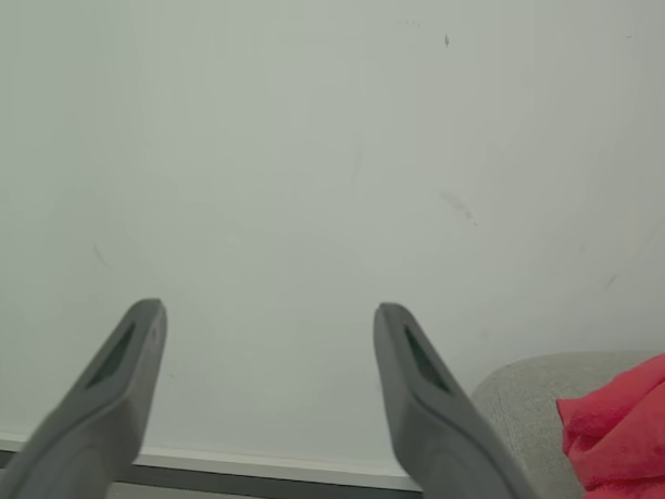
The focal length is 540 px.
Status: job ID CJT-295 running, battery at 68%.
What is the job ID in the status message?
The job ID is CJT-295.
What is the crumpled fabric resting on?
A grey rounded seat or cushion
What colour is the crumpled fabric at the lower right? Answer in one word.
Red
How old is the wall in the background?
The photo can't show how old the wall is.
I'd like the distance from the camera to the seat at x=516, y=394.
The seat at x=516, y=394 sits about 441 mm away.
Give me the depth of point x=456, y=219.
Point x=456, y=219 sits about 580 mm away.
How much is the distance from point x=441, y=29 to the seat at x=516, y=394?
Estimated: 335 mm.
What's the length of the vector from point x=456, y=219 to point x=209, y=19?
Roughly 325 mm in a straight line.
